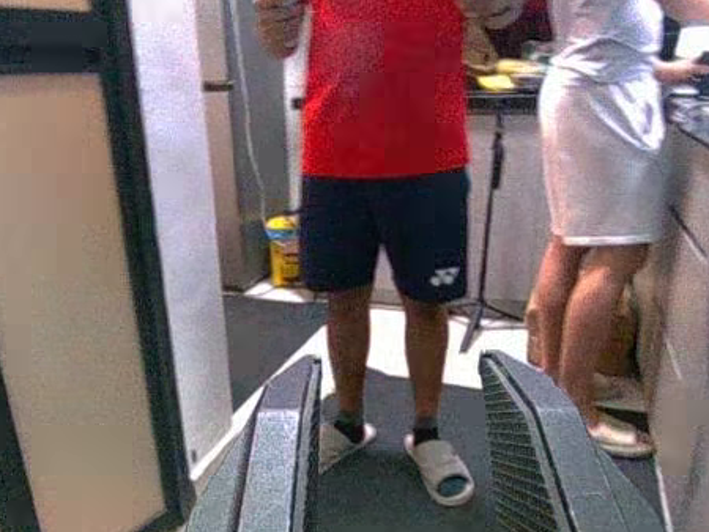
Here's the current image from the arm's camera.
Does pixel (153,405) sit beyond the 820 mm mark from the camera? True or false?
true
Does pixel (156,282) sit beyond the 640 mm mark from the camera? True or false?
true
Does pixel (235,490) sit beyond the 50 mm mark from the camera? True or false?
true
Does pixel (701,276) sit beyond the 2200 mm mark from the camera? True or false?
false
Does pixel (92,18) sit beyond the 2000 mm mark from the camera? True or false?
false
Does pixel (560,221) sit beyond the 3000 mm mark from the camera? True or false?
false
